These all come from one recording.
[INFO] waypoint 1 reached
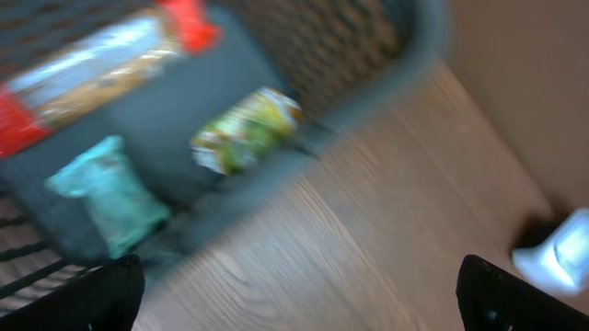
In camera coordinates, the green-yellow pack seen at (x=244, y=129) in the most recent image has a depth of 38.5 cm.
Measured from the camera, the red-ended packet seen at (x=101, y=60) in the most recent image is 33.2 cm away.
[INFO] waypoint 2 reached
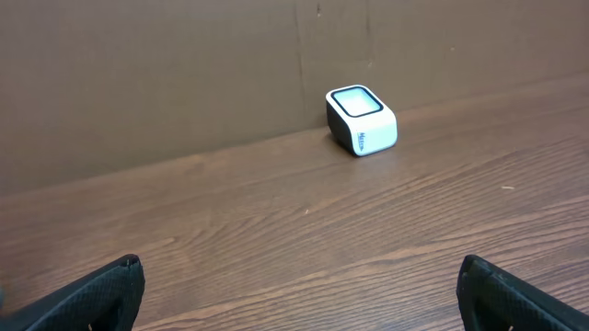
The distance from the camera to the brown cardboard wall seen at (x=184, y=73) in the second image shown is 55.6 cm.
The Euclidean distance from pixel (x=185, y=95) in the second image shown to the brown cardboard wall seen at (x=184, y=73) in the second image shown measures 4.1 cm.
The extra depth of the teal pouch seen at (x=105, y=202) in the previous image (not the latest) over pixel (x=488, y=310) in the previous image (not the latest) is 26.9 cm.
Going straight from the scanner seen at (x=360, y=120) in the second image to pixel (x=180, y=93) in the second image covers 34.3 cm.
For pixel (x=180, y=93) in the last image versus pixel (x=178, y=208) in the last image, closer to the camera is pixel (x=178, y=208) in the last image.
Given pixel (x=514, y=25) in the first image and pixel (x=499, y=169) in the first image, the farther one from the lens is pixel (x=499, y=169) in the first image.
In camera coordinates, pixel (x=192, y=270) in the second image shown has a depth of 33.5 cm.
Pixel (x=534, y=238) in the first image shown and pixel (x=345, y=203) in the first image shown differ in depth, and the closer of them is pixel (x=345, y=203) in the first image shown.
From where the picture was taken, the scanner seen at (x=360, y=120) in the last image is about 49.6 cm away.
